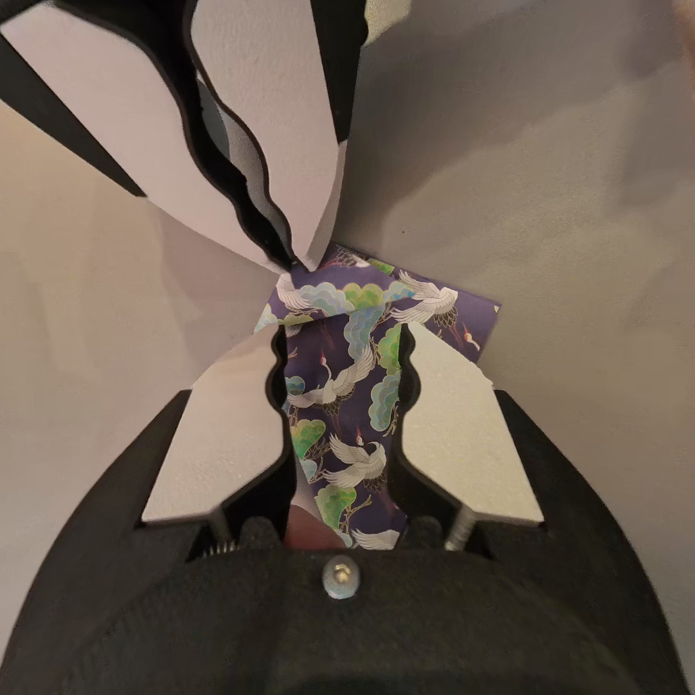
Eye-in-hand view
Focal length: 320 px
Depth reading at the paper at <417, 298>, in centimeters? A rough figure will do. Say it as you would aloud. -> Fifteen centimetres.
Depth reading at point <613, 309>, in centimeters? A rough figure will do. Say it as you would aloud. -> Fourteen centimetres.
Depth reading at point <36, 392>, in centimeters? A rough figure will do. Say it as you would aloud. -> Sixteen centimetres.
